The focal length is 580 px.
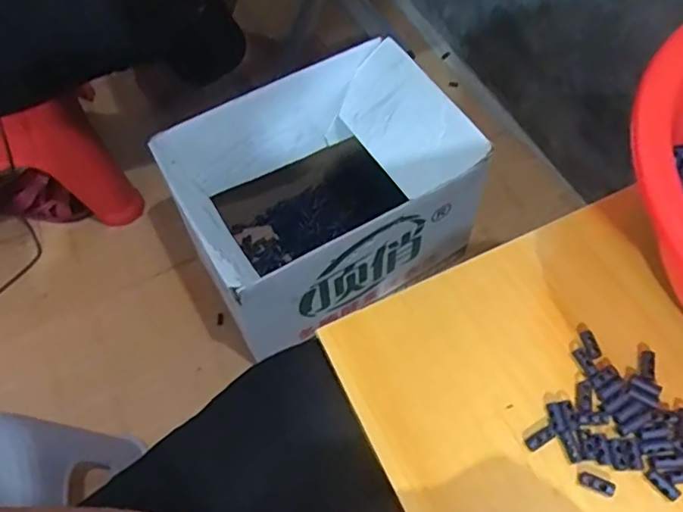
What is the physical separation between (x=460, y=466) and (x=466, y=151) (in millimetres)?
502

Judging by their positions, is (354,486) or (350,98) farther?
(350,98)

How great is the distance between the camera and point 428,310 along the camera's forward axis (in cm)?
40.1

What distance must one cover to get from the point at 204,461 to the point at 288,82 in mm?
612

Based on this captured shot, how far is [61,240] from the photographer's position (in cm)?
108.8

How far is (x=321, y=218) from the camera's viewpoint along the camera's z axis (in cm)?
102.8

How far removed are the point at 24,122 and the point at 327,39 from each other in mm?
542

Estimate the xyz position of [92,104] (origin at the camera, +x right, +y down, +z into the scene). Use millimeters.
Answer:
(-586, -356, 1375)

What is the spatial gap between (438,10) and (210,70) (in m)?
0.485

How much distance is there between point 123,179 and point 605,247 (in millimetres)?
870

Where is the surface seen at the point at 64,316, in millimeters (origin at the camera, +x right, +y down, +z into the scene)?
(-476, 105, 1004)

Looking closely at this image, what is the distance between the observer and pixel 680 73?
35.3 cm

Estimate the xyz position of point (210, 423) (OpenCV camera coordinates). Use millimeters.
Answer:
(-90, 115, 401)

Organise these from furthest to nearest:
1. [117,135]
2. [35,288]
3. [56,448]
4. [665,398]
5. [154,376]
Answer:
[117,135]
[35,288]
[154,376]
[56,448]
[665,398]

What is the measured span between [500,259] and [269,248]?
0.651 m

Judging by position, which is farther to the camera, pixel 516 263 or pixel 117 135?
pixel 117 135

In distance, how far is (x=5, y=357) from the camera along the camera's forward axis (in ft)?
3.219

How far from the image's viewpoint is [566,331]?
0.389 meters

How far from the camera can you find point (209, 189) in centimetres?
91.3

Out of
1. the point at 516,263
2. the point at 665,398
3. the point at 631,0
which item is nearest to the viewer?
the point at 665,398

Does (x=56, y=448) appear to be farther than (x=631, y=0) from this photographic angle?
No

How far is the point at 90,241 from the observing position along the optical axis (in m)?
1.078

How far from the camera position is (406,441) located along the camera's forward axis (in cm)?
36.3
